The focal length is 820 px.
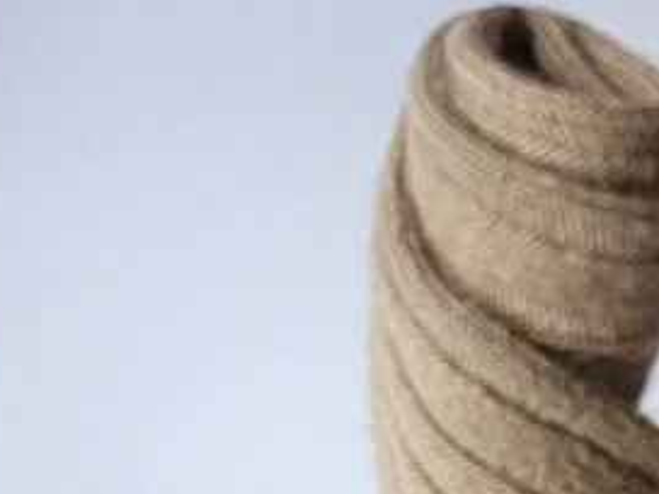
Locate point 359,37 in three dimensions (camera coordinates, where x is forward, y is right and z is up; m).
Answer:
(0.784, 0.028, 0.205)

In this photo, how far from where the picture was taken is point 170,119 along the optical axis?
0.84 meters

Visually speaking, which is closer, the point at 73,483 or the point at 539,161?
the point at 539,161

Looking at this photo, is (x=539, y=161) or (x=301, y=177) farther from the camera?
(x=301, y=177)

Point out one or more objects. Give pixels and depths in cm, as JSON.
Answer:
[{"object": "rolled tan sock", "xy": [529, 359], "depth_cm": 6.4}]

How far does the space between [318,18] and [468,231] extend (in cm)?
77.3

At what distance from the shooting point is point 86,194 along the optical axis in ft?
2.80

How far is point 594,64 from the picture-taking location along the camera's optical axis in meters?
0.07

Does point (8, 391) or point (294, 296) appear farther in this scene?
point (8, 391)

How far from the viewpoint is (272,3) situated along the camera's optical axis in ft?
2.70

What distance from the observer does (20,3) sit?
0.94 m

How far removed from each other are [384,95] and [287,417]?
12.36 inches

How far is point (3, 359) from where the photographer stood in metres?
0.85

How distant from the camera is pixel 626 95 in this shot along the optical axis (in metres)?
0.06

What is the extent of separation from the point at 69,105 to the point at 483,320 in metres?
0.89

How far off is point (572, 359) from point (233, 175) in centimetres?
75.0

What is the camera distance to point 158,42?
2.819 feet

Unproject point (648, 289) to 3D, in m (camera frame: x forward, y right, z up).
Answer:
(0.063, 0.026, -0.004)
